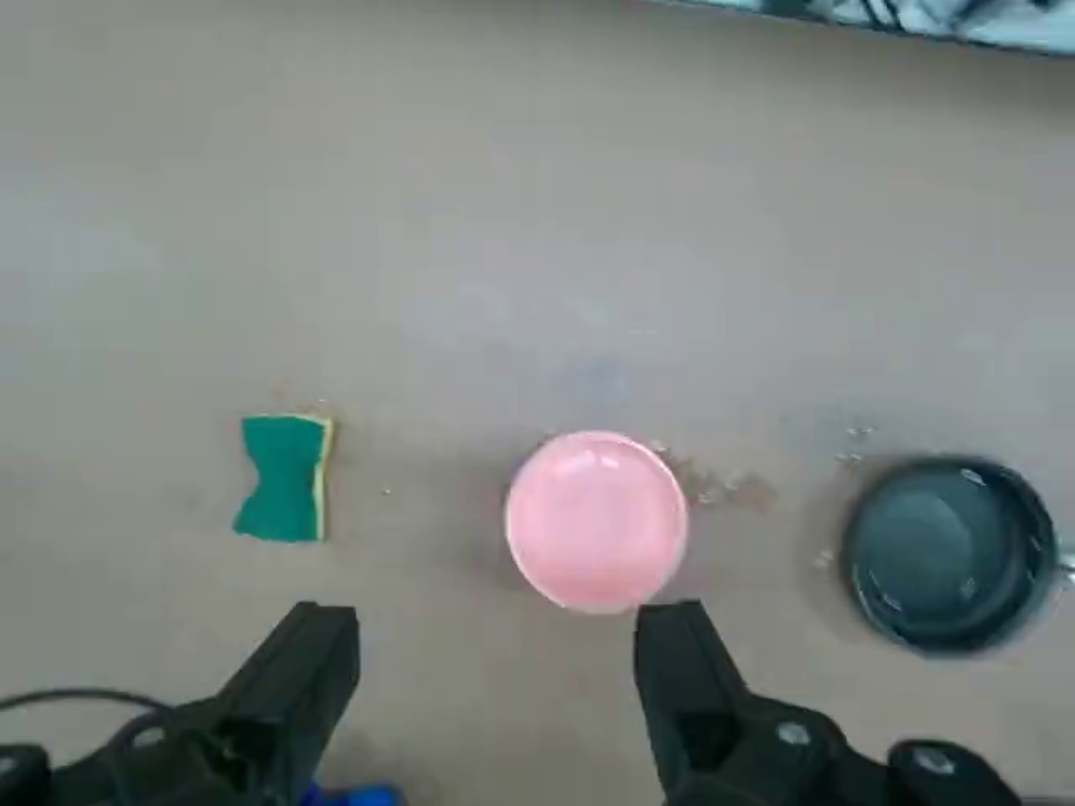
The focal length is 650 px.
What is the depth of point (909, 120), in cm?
51.8
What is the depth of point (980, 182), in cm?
52.0
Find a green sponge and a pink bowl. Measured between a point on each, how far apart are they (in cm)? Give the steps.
Green sponge: at (289, 445), depth: about 53.6 cm
Pink bowl: at (595, 516), depth: about 52.7 cm
Offset across the image: about 25.8 cm
Depth offset = 53.6 - 52.7 = 0.9 cm
Straight-line distance = sqrt(offset across the image^2 + depth offset^2) = sqrt(25.8^2 + 0.9^2) = 25.8 cm
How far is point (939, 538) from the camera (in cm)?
53.4
